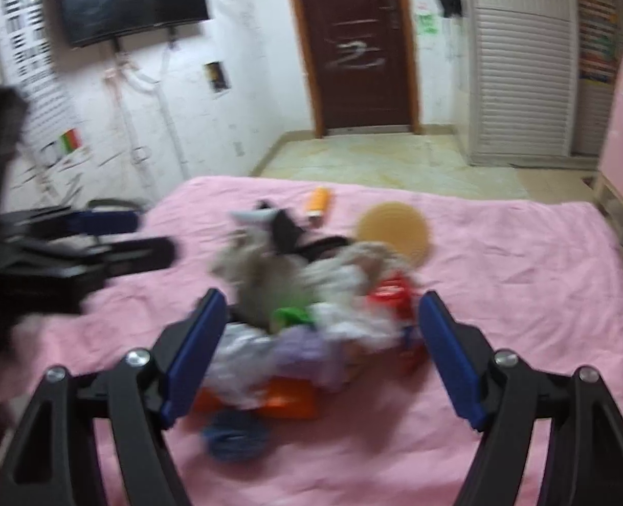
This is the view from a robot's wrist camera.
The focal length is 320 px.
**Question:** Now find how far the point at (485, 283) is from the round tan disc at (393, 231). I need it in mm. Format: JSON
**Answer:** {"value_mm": 90}

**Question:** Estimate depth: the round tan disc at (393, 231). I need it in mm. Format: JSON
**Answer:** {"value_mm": 259}

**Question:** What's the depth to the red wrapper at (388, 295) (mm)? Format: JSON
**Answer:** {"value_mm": 181}

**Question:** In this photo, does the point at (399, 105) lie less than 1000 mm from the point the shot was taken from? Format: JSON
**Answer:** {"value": false}

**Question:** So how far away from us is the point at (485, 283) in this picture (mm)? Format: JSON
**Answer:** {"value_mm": 226}

